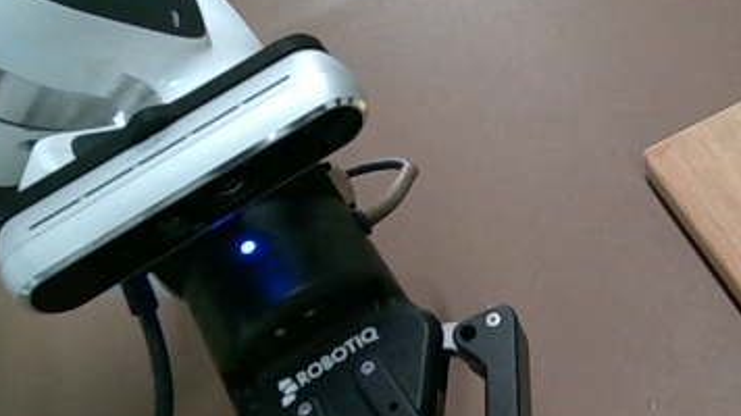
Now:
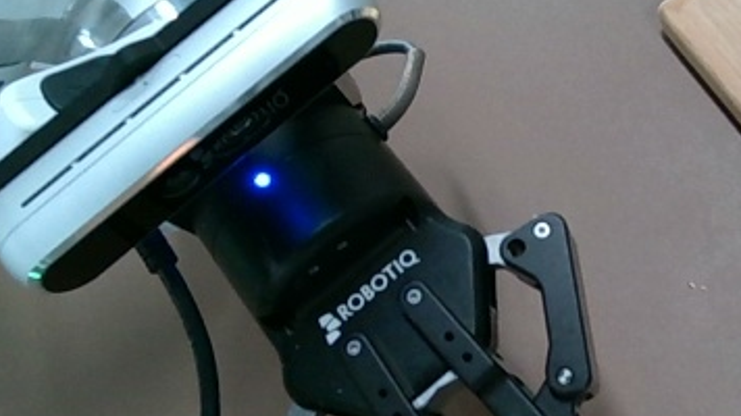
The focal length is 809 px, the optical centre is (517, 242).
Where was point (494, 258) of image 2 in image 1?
[448, 344]
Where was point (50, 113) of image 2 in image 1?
[72, 158]
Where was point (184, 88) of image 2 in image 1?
[188, 145]
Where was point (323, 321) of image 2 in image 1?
[282, 385]
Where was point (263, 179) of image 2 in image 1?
[248, 247]
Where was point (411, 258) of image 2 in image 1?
[371, 335]
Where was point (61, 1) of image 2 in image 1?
[107, 82]
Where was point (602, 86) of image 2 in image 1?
[586, 219]
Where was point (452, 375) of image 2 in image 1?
out of view
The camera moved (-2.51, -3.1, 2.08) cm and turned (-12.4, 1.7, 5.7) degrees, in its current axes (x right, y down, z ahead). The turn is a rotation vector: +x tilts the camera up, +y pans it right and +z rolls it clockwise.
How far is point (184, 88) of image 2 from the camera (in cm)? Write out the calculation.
Same point in image 1: (188, 145)
Lens distortion: small
Without the rotation = (188, 145) rotated by (12.4, -1.7, -5.7) degrees = (126, -5)
Parallax in y = -5 - 88 = -93 px
Pixels from centre = -5 - 242 = -247 px
Depth = (focal length * move down - pixels from centre * move ahead) / parallax = (809 * (-3.1) - (-247) * 2.08) / (-93) = (-2507.9 - (-513.76)) / (-93) = -1994.14 / (-93) = 21.4 cm
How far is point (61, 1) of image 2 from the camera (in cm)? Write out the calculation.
Same point in image 1: (107, 82)
Lens distortion: small
Without the rotation = (107, 82) rotated by (12.4, -1.7, -5.7) degrees = (24, -67)
Parallax in y = -67 - 1 = -68 px
Pixels from centre = -67 - 242 = -309 px
Depth = (focal length * move down - pixels from centre * move ahead) / parallax = (809 * (-3.1) - (-309) * 2.08) / (-68) = (-2507.9 - (-642.72)) / (-68) = -1865.18 / (-68) = 27.4 cm
